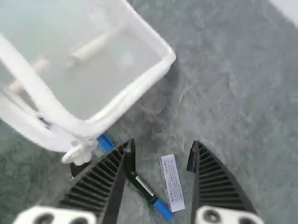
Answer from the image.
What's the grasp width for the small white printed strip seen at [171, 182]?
It's about 0.7 inches across.
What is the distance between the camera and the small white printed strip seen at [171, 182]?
Roughly 9.8 inches from the viewpoint.
